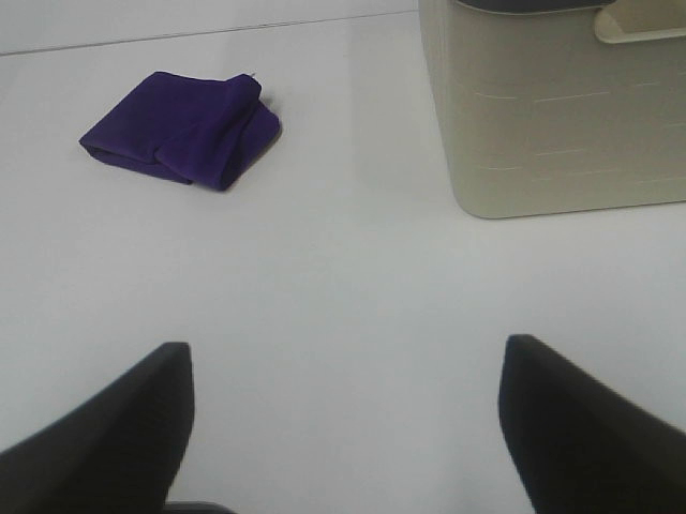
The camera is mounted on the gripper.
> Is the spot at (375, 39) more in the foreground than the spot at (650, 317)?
No.
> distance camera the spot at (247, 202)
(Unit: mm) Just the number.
489
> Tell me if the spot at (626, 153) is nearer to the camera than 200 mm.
No.
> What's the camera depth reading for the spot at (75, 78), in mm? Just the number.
662
